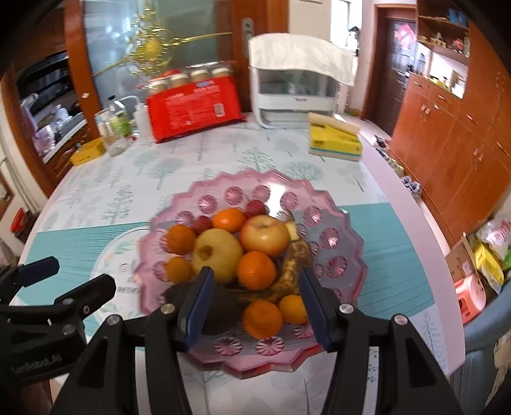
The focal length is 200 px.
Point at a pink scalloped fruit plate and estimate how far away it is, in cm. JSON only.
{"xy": [338, 223], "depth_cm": 24.1}
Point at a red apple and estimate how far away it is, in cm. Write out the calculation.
Location: (265, 236)
Opposite edges: (241, 229), (290, 242)
Span in the image = √((290 - 241)² + (242 - 229)²) = 51 px
Real span ≈ 6.3 cm
Depth = focal length · real span / span in the image = 200 · 6.3 / 51 = 24.7 cm
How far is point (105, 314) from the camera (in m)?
0.21
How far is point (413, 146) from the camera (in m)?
1.35
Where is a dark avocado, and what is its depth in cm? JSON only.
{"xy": [221, 306], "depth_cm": 16.5}
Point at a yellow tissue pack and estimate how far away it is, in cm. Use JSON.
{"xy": [335, 140], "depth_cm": 40.9}
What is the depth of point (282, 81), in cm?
43.2
